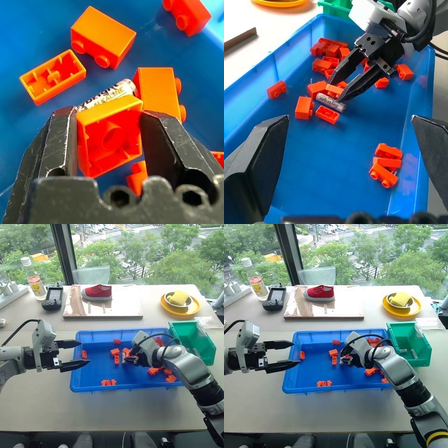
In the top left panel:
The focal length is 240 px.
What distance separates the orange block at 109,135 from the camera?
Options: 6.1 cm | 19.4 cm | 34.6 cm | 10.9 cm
10.9 cm
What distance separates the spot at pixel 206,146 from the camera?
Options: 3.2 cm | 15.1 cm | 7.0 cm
15.1 cm
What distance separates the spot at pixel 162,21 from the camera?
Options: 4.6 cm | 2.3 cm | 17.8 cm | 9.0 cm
17.8 cm
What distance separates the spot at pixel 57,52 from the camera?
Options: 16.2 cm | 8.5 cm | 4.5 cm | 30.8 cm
16.2 cm
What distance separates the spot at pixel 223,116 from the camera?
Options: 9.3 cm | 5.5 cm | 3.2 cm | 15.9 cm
15.9 cm
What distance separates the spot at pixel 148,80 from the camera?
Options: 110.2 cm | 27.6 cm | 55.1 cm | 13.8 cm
13.8 cm
